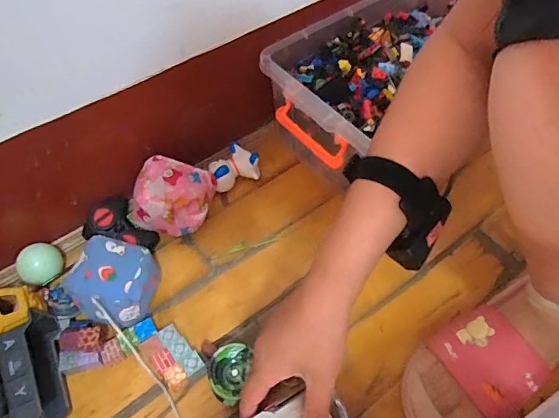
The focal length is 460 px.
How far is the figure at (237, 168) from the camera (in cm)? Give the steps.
Edges: (209, 171), (257, 152)
True span ≈ 7.1 cm
Span in pixels = √((257 - 209)² + (171 - 152)²) = 52 px
Distance = focal length · true span / span in pixels = 460 · 7.1 / 52 = 62.8 cm
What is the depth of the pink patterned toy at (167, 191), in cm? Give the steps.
Edges: (133, 186), (208, 211)
True span ≈ 10.0 cm
Span in pixels = √((208 - 133)² + (211 - 186)²) = 79 px
Distance = focal length · true span / span in pixels = 460 · 10.0 / 79 = 58.2 cm
